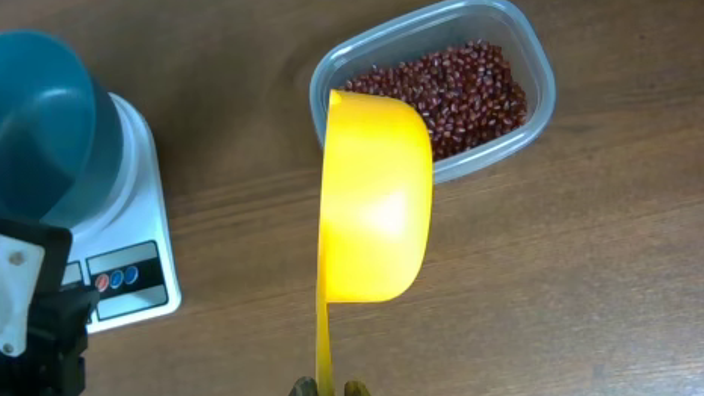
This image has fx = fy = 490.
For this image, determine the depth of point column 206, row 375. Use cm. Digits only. 39.5
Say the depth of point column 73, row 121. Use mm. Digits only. 429
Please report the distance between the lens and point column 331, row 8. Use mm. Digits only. 459
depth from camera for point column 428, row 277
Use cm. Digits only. 38.6
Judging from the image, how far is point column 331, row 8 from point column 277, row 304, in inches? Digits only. 10.7
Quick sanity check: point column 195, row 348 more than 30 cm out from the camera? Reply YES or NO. YES.
